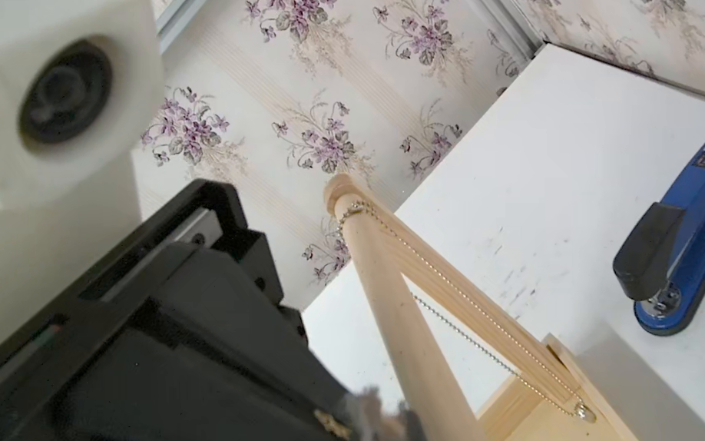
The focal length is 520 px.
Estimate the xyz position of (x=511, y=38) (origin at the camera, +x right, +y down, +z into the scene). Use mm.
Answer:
(244, -260, 747)

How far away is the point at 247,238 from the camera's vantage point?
17.3 cm

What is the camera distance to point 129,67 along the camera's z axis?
0.303 ft

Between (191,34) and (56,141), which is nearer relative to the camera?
(56,141)

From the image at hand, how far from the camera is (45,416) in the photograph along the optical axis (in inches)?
4.41

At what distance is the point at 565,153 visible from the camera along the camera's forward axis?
55.1cm

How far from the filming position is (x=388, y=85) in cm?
76.8

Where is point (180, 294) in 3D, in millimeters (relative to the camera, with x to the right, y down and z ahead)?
(-41, 16, 131)

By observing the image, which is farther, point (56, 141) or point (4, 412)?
point (4, 412)

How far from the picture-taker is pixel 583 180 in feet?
1.676

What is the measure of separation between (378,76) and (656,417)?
21.42 inches

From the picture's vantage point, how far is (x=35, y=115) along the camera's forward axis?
83mm

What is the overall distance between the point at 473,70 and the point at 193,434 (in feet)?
2.452

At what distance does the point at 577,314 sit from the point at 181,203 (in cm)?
38.0

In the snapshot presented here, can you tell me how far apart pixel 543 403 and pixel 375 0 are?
0.530 m

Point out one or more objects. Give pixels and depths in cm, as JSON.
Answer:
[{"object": "small pendant", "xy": [583, 411], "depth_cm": 39.1}, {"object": "blue stapler", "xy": [690, 238], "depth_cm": 36.2}]

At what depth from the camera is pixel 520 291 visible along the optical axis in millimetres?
502

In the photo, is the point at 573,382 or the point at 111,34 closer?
the point at 111,34
